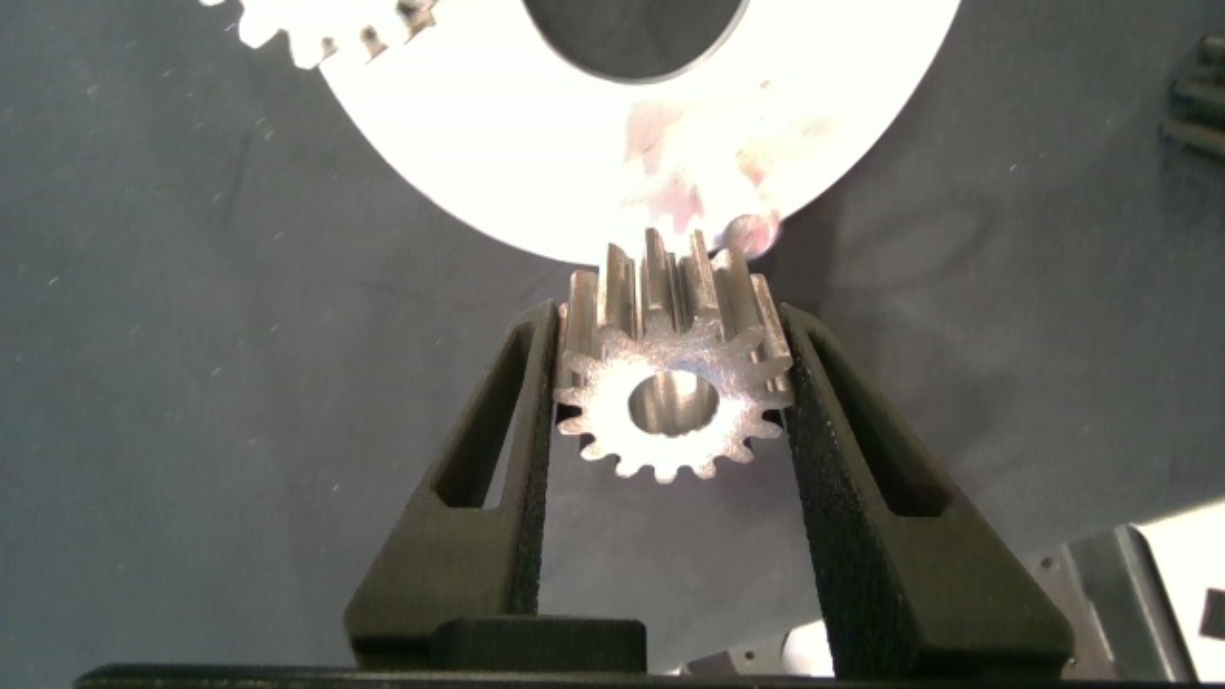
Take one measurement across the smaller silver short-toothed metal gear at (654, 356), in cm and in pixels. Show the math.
True size ~ 3.8 cm
Edges: (559, 356), (789, 356)
Apparent size = 789 - 559 = 230 px
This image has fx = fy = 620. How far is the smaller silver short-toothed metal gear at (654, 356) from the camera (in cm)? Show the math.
Depth = focal length * true size / apparent size = 620 * 3.8 / 230 = 10.2 cm
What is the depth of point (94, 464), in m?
0.195
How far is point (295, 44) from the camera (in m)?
0.104
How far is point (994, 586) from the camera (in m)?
0.068
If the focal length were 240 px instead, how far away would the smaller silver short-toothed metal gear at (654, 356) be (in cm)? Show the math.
Depth = focal length * true size / apparent size = 240 * 3.8 / 230 = 4.0 cm
